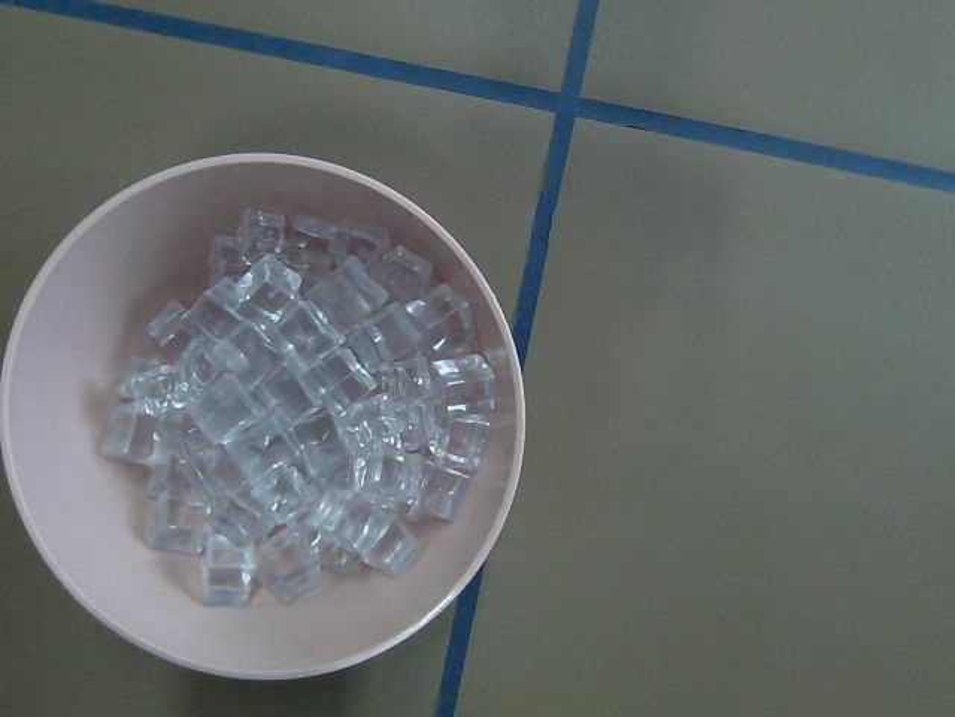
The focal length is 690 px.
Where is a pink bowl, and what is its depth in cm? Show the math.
Pixel: (135, 254)
Endpoints: (262, 154), (262, 677)
Span in pixels = 677 - 154 = 523 px
Actual span: about 20.1 cm
Distance = focal length * actual span / span in pixels = 690 * 20.1 / 523 = 26.5 cm
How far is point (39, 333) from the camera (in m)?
0.272
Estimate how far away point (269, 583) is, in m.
0.315
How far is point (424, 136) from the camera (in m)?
0.354
